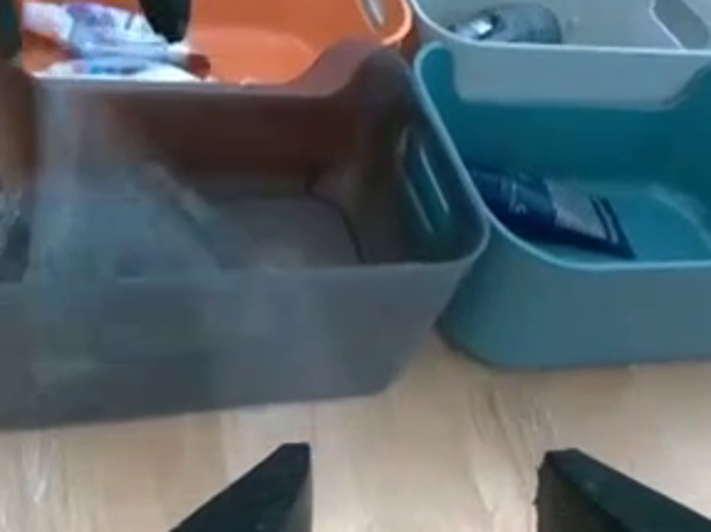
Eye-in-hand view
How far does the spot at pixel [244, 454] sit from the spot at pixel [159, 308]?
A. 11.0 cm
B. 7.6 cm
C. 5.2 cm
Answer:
B.
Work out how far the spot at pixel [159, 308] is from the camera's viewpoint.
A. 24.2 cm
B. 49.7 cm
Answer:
A.
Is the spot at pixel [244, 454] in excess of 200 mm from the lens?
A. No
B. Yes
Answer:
B.
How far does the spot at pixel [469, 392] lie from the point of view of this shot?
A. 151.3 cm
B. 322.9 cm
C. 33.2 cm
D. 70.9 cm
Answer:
C.
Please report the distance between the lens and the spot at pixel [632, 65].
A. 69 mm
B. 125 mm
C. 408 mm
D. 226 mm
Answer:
C.
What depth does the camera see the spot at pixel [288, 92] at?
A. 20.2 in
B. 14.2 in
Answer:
B.
